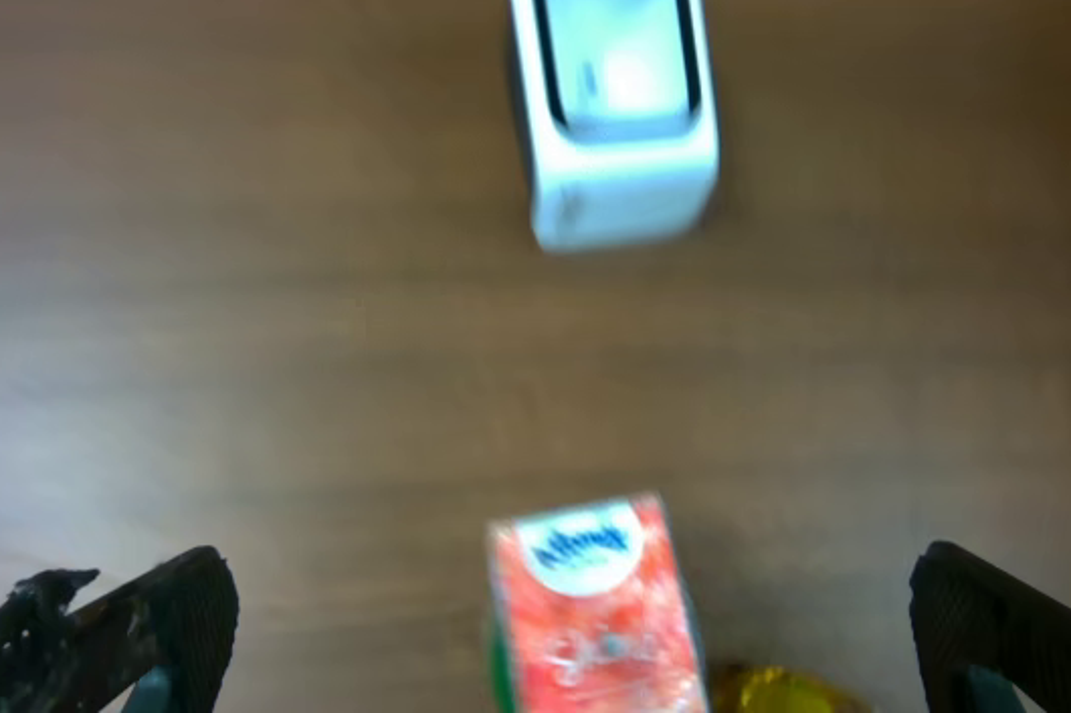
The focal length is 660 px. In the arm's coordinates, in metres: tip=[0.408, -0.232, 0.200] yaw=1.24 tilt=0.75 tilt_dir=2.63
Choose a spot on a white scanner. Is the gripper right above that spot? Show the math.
White scanner: pixel (613, 93)
Spot straight below the gripper: (516, 561)
Offset right in the image ≈ 0.038 m
Offset up in the image ≈ 0.195 m
Image right, in the arm's axes = (cos(yaw), sin(yaw)) = (cos(1.24), sin(1.24)) = (0.325, 0.946)
Image up, in the arm's axes = (-sin(yaw), cos(yaw)) = (-0.946, 0.325)
Move = offset right × image right + offset up × image up = 0.038 × (0.325, 0.946) + 0.195 × (-0.946, 0.325) = (-0.172, 0.099) m
Goal = tip + move = (0.408, -0.232) + (-0.172, 0.099) = (0.236, -0.133) m
Distance to move = √((-0.172)² + 0.099²) = 0.198 m
Lined up (within 0.02 m)? 0.198 ≥ 0.02, so no
